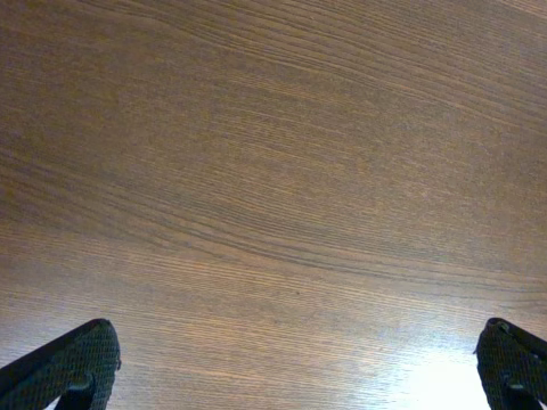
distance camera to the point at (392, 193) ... 0.322 meters.
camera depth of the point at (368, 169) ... 0.319 meters.
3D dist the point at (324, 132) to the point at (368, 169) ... 0.050 meters.
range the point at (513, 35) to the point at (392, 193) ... 0.185 meters.
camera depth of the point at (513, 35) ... 0.322 meters.
